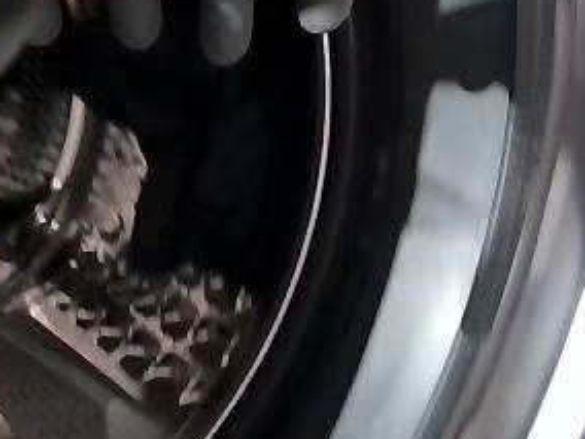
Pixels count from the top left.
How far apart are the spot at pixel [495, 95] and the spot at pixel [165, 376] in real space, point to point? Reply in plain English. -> Just about 0.290 m.
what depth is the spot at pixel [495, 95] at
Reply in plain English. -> The depth is 0.216 m.
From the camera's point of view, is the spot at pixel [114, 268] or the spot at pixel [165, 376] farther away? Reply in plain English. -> The spot at pixel [114, 268] is deeper.
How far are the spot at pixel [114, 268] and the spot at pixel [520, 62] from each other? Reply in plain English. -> 0.382 m or so.
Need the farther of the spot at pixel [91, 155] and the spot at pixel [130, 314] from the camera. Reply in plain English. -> It would be the spot at pixel [91, 155].
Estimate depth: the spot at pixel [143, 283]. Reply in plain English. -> Somewhere near 0.480 m.
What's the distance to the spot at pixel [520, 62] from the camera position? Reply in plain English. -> 0.211 m from the camera.
